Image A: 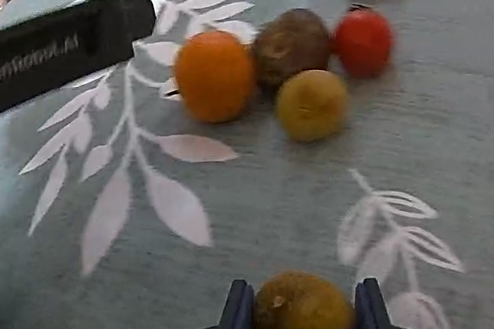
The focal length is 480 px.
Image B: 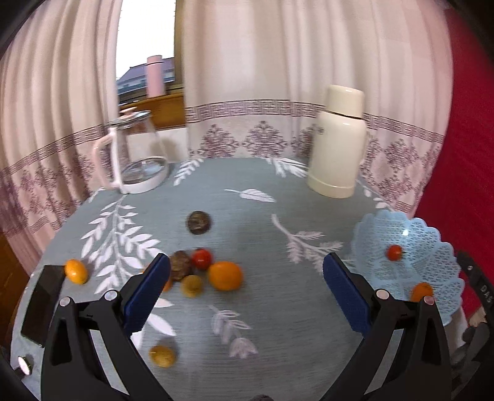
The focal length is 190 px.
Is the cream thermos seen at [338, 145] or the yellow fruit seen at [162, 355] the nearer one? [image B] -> The yellow fruit.
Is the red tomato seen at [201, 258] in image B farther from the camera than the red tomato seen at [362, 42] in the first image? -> Yes.
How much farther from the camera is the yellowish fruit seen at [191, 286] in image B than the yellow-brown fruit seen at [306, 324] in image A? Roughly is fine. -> 4 inches.
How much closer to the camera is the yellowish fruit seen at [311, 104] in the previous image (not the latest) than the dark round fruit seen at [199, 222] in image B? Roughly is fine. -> 5 inches.
